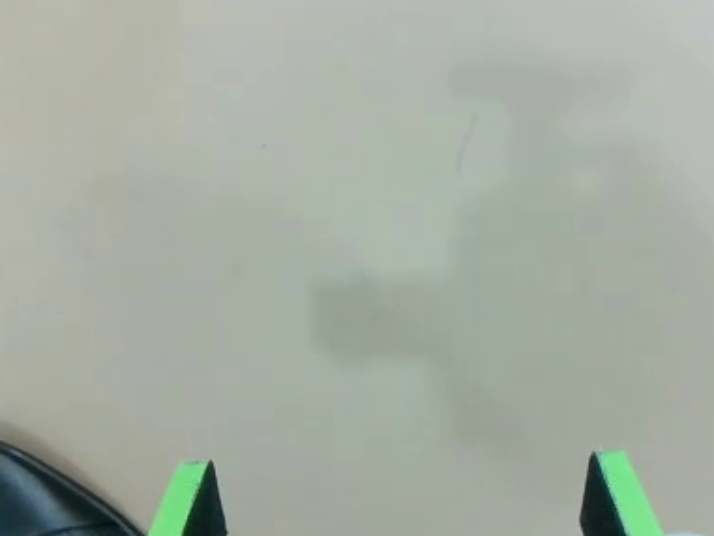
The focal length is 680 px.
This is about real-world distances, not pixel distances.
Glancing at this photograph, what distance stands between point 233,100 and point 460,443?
19.5 cm

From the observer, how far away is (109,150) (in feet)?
1.06

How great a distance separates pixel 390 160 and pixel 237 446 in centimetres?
15.7

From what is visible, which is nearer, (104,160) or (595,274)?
(595,274)

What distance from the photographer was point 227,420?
0.33m

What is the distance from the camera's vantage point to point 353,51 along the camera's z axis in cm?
30.7

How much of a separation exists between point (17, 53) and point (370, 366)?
25.1cm

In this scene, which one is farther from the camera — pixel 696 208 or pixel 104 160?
pixel 104 160

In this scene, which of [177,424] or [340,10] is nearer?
[340,10]

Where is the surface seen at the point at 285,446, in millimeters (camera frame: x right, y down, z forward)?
(-35, 87, 322)

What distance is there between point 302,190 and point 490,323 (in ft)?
0.35

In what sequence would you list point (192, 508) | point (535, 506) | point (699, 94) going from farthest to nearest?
point (535, 506) > point (699, 94) > point (192, 508)

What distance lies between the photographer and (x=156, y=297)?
325mm

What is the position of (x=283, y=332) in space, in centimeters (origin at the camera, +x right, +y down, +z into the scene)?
(-3.5, 3.0, 31.9)

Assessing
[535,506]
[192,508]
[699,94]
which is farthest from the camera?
[535,506]

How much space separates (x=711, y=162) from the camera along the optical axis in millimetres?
291

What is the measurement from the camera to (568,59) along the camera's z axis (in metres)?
0.30

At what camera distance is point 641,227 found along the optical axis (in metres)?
0.30

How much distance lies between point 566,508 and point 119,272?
250mm

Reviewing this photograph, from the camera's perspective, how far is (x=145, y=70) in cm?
31.9

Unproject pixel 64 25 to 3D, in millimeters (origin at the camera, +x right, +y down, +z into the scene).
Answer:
(-156, -128, 323)

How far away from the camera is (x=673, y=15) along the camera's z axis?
0.947ft

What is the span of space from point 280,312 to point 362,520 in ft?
0.36
